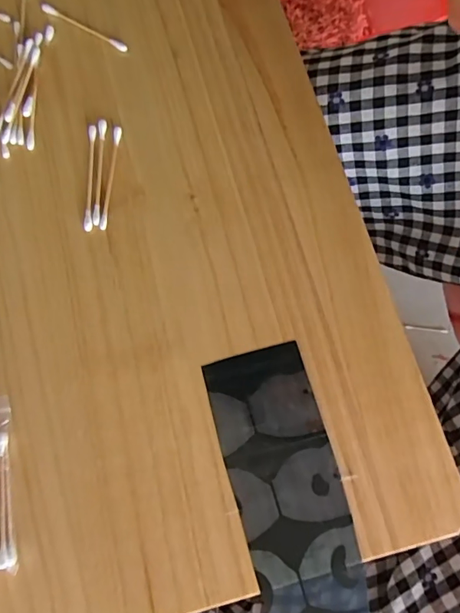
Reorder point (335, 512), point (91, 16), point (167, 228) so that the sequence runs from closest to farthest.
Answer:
point (335, 512), point (167, 228), point (91, 16)

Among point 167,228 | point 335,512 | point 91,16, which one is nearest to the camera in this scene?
point 335,512

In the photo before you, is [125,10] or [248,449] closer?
[248,449]

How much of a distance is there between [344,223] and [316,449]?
14.2 centimetres

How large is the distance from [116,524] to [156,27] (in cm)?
33.2

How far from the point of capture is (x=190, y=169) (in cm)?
30.4

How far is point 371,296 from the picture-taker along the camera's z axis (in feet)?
0.945

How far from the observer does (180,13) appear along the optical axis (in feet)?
1.082

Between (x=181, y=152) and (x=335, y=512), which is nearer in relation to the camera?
(x=335, y=512)

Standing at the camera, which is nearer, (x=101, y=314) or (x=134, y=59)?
(x=101, y=314)

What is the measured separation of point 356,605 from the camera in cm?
25.2

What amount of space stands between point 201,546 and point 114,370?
0.112 m

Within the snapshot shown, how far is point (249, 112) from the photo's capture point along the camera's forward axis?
31.6cm

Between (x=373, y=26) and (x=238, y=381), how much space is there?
0.964 m

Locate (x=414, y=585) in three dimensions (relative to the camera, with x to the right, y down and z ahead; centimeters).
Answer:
(11.4, 17.4, 28.9)

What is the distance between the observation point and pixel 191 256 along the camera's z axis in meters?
0.292

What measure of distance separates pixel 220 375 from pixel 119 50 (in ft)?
0.778

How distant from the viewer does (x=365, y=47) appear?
1.094ft

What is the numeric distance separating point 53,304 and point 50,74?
0.165 m

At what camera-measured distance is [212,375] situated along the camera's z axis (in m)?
0.275

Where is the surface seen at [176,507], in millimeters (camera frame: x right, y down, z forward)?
(-31, 115, 260)

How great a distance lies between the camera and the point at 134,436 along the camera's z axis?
0.269m

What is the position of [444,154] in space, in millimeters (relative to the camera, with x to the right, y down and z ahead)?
(149, -105, 328)
